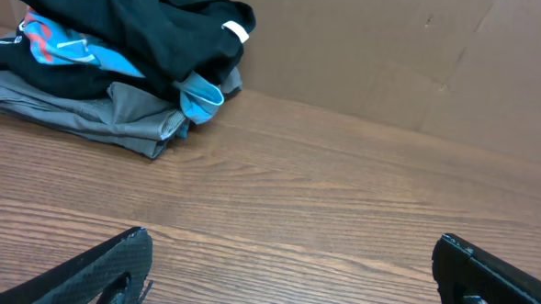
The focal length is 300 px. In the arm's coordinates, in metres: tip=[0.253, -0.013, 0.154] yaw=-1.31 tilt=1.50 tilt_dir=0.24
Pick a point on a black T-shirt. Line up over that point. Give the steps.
Black T-shirt: at (139, 15)
Spot straight below the gripper: below the image
Offset right in the image ≈ -0.164 m
Offset up in the image ≈ 0.263 m
Image right, in the arm's axes = (cos(yaw), sin(yaw)) = (cos(-1.31), sin(-1.31)) = (0.258, -0.966)
Image up, in the arm's axes = (-sin(yaw), cos(yaw)) = (0.966, 0.258)
Move = offset right × image right + offset up × image up = -0.164 × (0.258, -0.966) + 0.263 × (0.966, 0.258) = (0.212, 0.226) m
Goal = tip + move = (0.253, -0.013) + (0.212, 0.226) = (0.465, 0.213) m
Distance to move = √(0.212² + 0.226²) = 0.310 m
Lined up to begin with (within 0.02 m)? 0.310 ≥ 0.02, so no
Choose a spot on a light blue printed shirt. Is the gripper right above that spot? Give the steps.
Light blue printed shirt: at (197, 97)
Spot straight below the gripper: below the image
Offset right in the image ≈ -0.093 m
Offset up in the image ≈ 0.264 m
Image right, in the arm's axes = (cos(yaw), sin(yaw)) = (cos(-1.31), sin(-1.31)) = (0.258, -0.966)
Image up, in the arm's axes = (-sin(yaw), cos(yaw)) = (0.966, 0.258)
Move = offset right × image right + offset up × image up = -0.093 × (0.258, -0.966) + 0.264 × (0.966, 0.258) = (0.231, 0.158) m
Goal = tip + move = (0.253, -0.013) + (0.231, 0.158) = (0.484, 0.145) m
Distance to move = √(0.231² + 0.158²) = 0.280 m
Lined up (within 0.02 m)? 0.280 ≥ 0.02, so no
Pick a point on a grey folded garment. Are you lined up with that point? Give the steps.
Grey folded garment: at (102, 111)
Spot straight below the gripper: below the image
Offset right in the image ≈ -0.188 m
Offset up in the image ≈ 0.237 m
Image right, in the arm's axes = (cos(yaw), sin(yaw)) = (cos(-1.31), sin(-1.31)) = (0.258, -0.966)
Image up, in the arm's axes = (-sin(yaw), cos(yaw)) = (0.966, 0.258)
Move = offset right × image right + offset up × image up = -0.188 × (0.258, -0.966) + 0.237 × (0.966, 0.258) = (0.180, 0.243) m
Goal = tip + move = (0.253, -0.013) + (0.180, 0.243) = (0.433, 0.230) m
Distance to move = √(0.180² + 0.243²) = 0.302 m
Lined up (within 0.02 m)? 0.302 ≥ 0.02, so no
